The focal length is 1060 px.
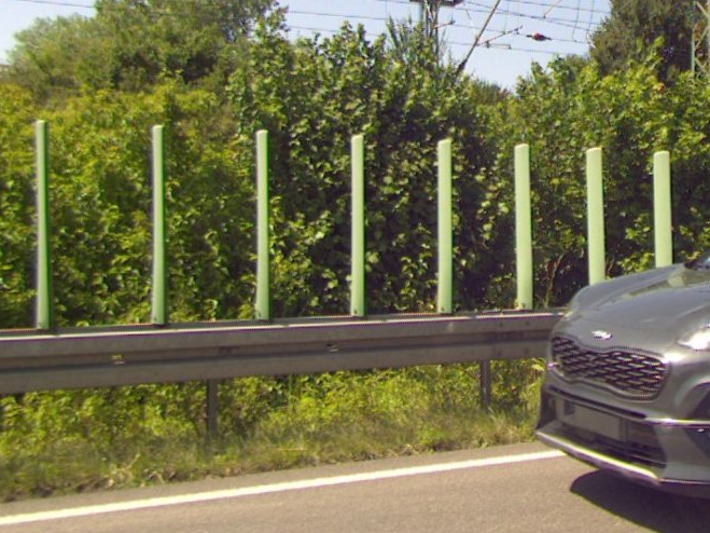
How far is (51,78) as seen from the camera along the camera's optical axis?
38.8 meters

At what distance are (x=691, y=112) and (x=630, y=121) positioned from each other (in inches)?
41.3

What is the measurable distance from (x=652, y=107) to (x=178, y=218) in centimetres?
572

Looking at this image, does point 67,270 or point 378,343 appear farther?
point 67,270

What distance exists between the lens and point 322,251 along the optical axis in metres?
10.2

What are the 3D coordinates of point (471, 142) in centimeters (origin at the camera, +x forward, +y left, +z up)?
(1154, -129, 131)

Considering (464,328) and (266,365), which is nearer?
(266,365)

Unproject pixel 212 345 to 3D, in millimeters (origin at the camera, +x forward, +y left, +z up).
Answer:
(6799, 847, -461)

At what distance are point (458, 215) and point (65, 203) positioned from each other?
3.82m

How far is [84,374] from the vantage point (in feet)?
21.3

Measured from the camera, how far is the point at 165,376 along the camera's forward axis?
684 cm

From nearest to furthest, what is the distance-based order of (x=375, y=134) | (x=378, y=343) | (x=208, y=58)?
(x=378, y=343)
(x=375, y=134)
(x=208, y=58)

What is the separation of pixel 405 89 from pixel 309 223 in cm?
192

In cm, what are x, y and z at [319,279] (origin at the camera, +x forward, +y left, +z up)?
(992, 30, -11)

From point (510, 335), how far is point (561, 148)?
19.8 ft

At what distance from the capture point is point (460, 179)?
1116 cm

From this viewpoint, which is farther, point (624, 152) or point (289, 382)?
point (624, 152)

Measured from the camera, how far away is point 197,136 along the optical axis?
1088 centimetres

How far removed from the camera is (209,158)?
10.5m

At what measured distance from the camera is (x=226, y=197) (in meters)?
10.1

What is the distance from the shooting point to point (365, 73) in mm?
11551

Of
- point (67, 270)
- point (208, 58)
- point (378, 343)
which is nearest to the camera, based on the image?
point (378, 343)

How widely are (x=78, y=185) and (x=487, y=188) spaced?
155 inches
